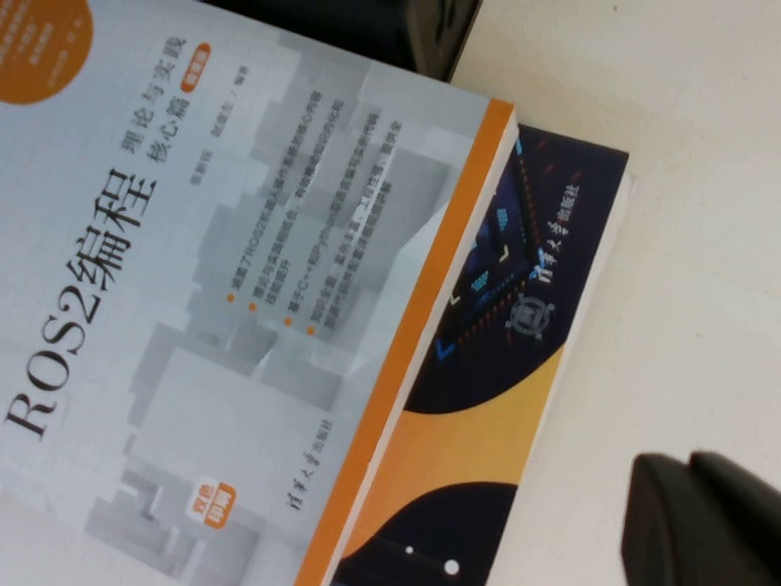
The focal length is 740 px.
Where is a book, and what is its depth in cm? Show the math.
Pixel: (245, 204)
Opposite edges: (102, 542), (271, 28)
Apparent size = √((271 − 102)² + (542 − 28)²) = 541 px
Real size ≈ 18.4 cm
Distance from the camera = focal length × real size / apparent size = 740 × 18.4 / 541 = 25.2 cm
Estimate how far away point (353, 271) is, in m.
0.245
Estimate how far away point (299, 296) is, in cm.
24.6
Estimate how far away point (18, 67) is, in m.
0.274
